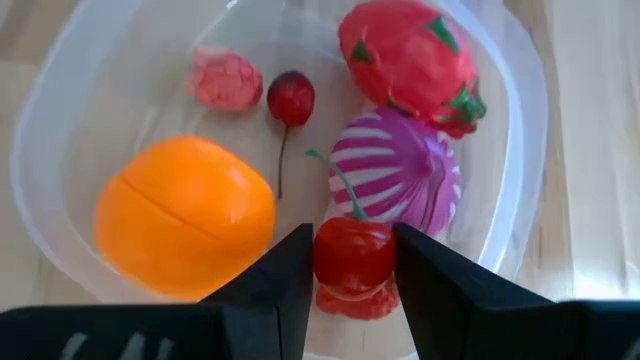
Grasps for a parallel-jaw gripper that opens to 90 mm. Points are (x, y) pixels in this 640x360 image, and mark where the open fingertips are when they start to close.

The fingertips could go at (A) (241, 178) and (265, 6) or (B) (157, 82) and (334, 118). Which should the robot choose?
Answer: B

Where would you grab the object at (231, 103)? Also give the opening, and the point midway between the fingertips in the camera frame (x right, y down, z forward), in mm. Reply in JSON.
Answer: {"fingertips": [[173, 76], [322, 115]], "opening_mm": 68, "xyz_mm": [-34, -38, 148]}

